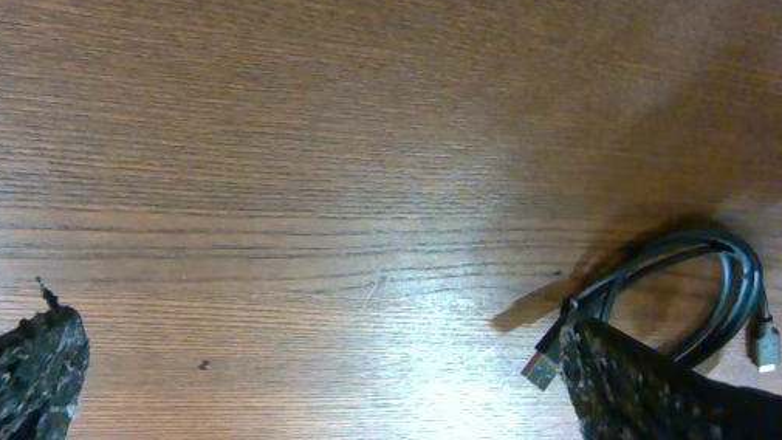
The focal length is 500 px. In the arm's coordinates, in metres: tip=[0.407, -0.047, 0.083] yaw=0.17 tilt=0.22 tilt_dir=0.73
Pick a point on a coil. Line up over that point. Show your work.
Coil: at (691, 288)
Spot straight below the gripper: (286, 171)
Offset right in the image ≈ 0.196 m
Offset up in the image ≈ -0.073 m
Image right, in the arm's axes = (cos(yaw), sin(yaw)) = (cos(0.17), sin(0.17)) = (0.986, 0.169)
Image up, in the arm's axes = (-sin(yaw), cos(yaw)) = (-0.169, 0.986)
Move = offset right × image right + offset up × image up = 0.196 × (0.986, 0.169) + (-0.073) × (-0.169, 0.986) = (0.206, -0.039) m
Goal = tip + move = (0.407, -0.047) + (0.206, -0.039) = (0.613, -0.086) m
Length of the move = √(0.206² + (-0.039)²) = 0.210 m
Lined up before the move (within 0.02 m)? 0.210 ≥ 0.02, so no
